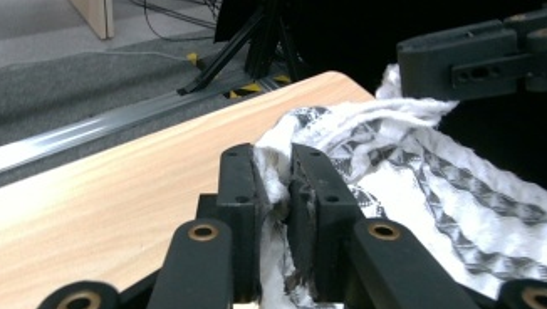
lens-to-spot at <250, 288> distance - 79 mm
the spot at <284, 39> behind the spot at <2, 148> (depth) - 381 mm
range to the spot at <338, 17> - 1218 mm
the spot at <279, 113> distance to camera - 469 mm
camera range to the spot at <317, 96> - 513 mm
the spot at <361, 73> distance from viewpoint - 1232 mm
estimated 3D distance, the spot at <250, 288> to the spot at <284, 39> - 1377 mm
